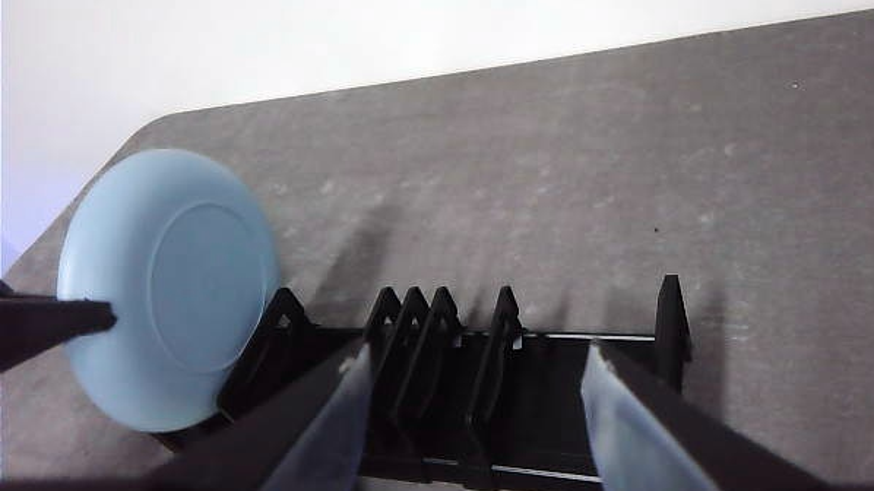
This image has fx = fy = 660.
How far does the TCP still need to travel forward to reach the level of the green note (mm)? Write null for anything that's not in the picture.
null

